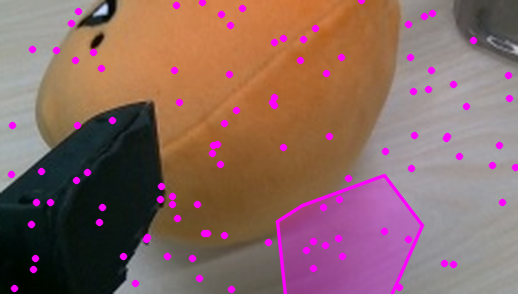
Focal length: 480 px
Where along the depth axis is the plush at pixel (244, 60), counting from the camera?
0.131 m
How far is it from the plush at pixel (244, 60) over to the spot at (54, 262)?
0.078 m
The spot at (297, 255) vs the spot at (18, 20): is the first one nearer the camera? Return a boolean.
True
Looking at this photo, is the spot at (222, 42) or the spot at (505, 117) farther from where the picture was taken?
The spot at (505, 117)
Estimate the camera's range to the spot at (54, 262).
0.066 m
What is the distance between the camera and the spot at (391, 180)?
0.223 m
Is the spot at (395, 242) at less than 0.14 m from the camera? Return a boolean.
False
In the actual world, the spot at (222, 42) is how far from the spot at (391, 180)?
0.123 m
